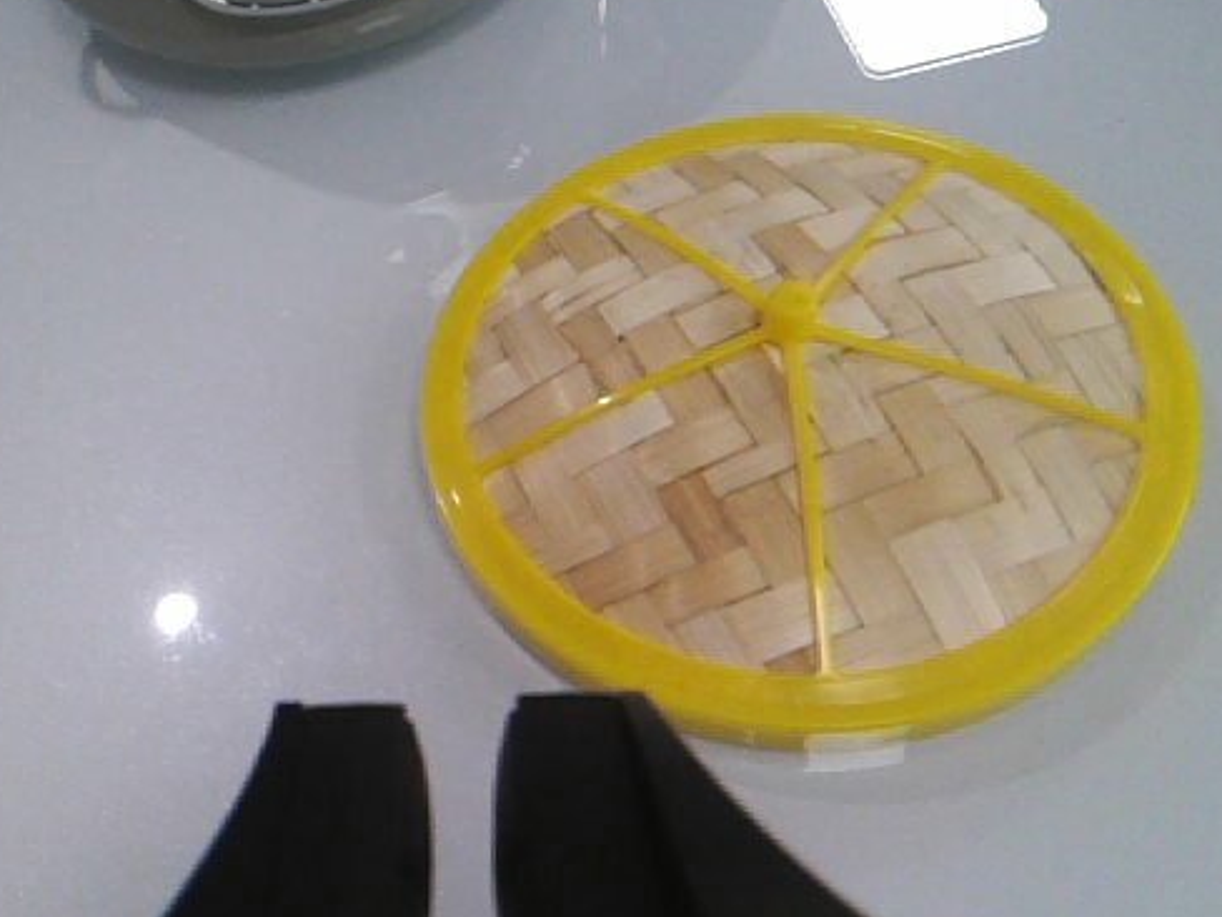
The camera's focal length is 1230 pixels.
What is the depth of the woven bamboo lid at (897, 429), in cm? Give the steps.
Real span ≈ 21.5 cm
Endpoints: (424, 429), (1198, 429)
Apparent span = 1198 - 424 = 774 px
Depth = focal length × real span / apparent span = 1230 × 21.5 / 774 = 34.2 cm
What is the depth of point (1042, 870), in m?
0.30
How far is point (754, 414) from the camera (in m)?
0.34
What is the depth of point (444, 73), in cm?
49.3
